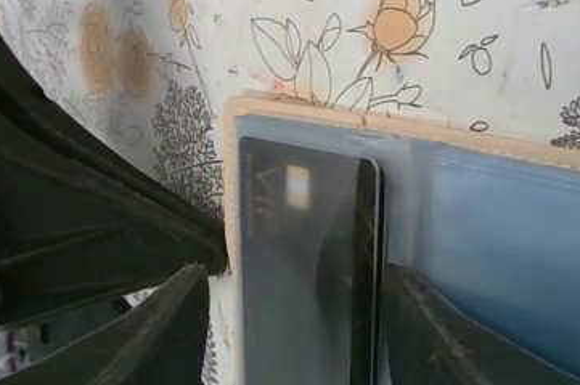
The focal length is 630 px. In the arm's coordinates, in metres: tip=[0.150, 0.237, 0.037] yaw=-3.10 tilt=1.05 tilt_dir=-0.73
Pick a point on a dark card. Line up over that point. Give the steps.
Dark card: at (309, 289)
Spot straight below the gripper: (344, 269)
Offset right in the picture ≈ -0.014 m
Offset up in the picture ≈ -0.009 m
Picture right, in the arm's axes = (cos(yaw), sin(yaw)) = (cos(-3.10), sin(-3.10)) = (-0.999, -0.042)
Picture up, in the arm's axes = (-sin(yaw), cos(yaw)) = (0.042, -0.999)
Move = offset right × picture right + offset up × picture up = -0.014 × (-0.999, -0.042) + (-0.009) × (0.042, -0.999) = (0.014, 0.010) m
Target = tip + move = (0.150, 0.237) + (0.014, 0.010) = (0.164, 0.247) m
Distance to move = √(0.014² + 0.010²) = 0.017 m
Lined up to begin with (within 0.02 m)? 0.017 < 0.02, so yes
